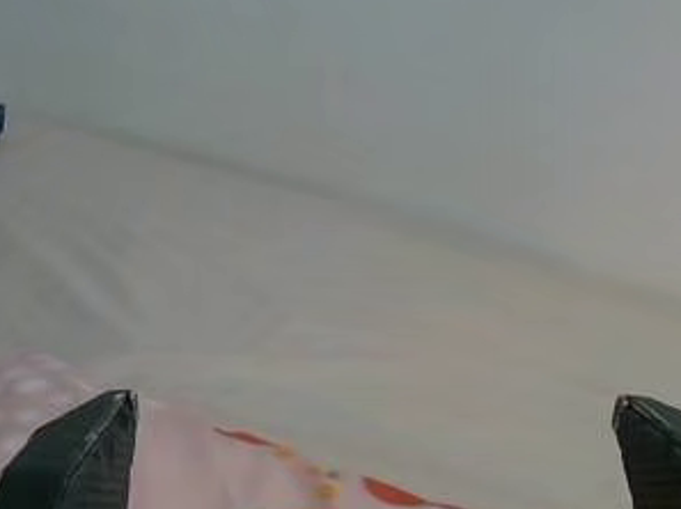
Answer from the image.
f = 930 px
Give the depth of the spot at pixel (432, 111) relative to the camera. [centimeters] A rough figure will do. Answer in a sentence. Measured from the camera, the spot at pixel (432, 111) is 86 cm away.
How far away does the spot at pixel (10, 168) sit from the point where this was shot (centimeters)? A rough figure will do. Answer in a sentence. The spot at pixel (10, 168) has a depth from the camera of 88 cm.
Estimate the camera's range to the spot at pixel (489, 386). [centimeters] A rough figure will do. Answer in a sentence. The depth at the spot at pixel (489, 386) is 77 cm.
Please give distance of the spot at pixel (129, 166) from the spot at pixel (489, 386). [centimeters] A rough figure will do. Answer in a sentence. In the real scene, the spot at pixel (129, 166) and the spot at pixel (489, 386) are separated by 40 cm, point to point.
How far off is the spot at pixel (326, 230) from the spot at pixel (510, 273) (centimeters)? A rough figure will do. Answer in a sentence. The straight-line distance between the spot at pixel (510, 273) and the spot at pixel (326, 230) is 18 cm.
